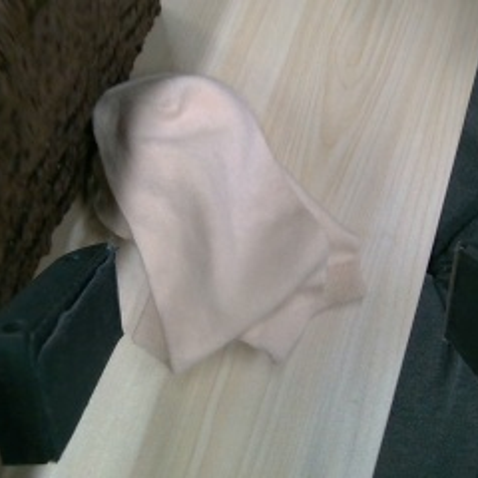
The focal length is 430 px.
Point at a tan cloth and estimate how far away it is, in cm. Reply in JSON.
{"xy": [251, 255], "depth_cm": 20.7}
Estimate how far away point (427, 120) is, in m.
0.24
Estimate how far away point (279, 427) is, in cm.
19.7
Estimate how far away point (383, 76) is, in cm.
23.8
